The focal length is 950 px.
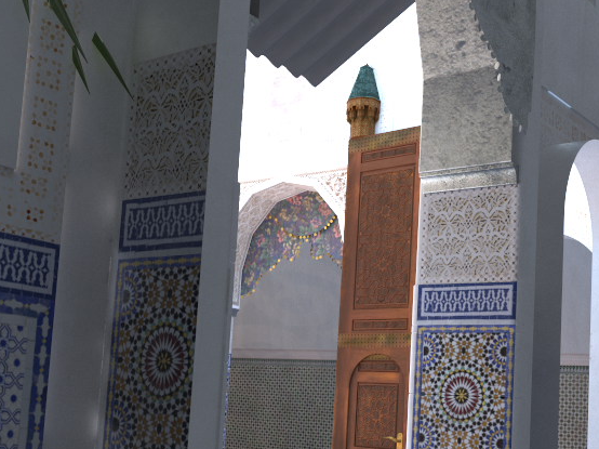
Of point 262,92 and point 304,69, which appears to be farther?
point 262,92

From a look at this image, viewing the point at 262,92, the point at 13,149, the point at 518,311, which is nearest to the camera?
the point at 13,149

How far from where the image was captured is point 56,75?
5.32ft

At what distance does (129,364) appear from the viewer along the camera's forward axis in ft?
5.35

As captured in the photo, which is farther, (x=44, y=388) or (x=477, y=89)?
(x=477, y=89)

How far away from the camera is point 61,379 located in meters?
1.59

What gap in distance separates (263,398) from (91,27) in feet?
23.4

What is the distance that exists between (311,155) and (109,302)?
4.17m

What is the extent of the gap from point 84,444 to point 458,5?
5.11 ft

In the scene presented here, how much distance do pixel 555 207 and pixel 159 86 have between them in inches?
66.7

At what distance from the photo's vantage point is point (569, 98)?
3483 millimetres

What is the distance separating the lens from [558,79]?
3.41 metres

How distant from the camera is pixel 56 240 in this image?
159 centimetres

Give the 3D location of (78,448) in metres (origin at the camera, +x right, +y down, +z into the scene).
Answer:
(-0.39, 0.39, 1.61)

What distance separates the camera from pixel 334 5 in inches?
126

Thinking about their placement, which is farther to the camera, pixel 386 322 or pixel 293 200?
pixel 293 200

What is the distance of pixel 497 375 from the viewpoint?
2375 mm

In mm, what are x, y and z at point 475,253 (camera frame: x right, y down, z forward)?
(451, 78, 2487)

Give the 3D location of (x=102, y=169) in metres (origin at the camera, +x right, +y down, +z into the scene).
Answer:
(-0.36, -0.10, 1.70)

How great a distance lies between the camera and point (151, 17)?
69.4 inches

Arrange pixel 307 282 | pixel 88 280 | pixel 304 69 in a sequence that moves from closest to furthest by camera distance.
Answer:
pixel 88 280 < pixel 304 69 < pixel 307 282

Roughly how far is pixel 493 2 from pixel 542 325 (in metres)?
1.08

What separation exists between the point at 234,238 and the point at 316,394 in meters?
6.88
